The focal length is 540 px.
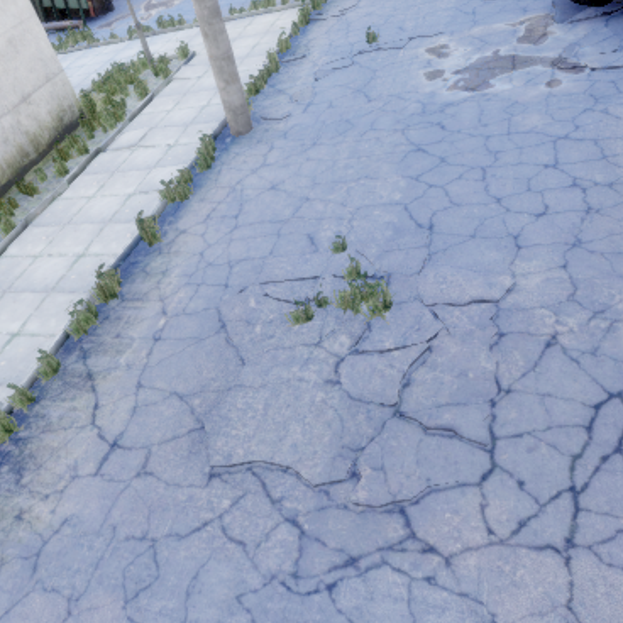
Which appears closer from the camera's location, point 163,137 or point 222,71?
point 222,71

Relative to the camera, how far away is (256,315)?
7.25 m

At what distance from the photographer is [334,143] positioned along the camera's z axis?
35.1ft

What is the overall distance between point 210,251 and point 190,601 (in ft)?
18.1

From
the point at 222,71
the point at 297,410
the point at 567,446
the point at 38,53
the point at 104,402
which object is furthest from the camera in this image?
the point at 38,53

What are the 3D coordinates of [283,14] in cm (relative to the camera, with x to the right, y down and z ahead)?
(-98, -942, 1825)

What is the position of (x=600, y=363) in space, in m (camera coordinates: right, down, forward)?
(2.92, 0.56, 5.73)

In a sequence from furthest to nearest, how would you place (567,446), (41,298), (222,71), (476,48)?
1. (476,48)
2. (222,71)
3. (41,298)
4. (567,446)

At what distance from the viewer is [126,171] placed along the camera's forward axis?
11835mm

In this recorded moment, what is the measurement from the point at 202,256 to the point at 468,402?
491cm

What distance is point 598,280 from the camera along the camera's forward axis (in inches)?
260

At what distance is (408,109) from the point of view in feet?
36.4

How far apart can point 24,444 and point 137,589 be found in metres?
2.72

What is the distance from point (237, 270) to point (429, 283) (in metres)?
2.86

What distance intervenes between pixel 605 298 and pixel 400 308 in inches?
88.4

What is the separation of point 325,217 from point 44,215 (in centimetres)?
621

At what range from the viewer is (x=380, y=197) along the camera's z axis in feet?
29.3

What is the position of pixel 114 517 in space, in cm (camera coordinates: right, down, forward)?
(-207, 216, 536)

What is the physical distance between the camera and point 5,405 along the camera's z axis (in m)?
6.76

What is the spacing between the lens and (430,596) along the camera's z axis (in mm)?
4286

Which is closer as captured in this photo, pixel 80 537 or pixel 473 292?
pixel 80 537

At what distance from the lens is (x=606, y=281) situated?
21.6 feet

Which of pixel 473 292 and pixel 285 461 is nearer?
pixel 285 461
